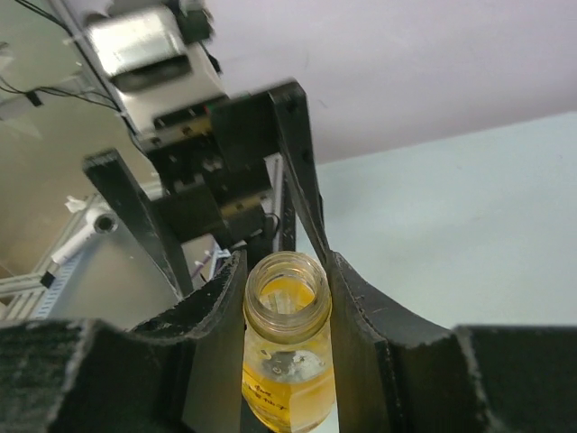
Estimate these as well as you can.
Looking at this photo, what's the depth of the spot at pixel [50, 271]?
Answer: 76.3 centimetres
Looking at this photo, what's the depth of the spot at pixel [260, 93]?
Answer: 22.4 centimetres
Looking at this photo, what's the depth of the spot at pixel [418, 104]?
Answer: 76.2 centimetres
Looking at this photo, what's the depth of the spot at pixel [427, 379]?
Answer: 4.4 centimetres
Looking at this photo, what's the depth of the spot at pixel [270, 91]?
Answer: 22.0 centimetres
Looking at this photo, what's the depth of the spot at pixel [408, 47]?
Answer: 68.4 centimetres
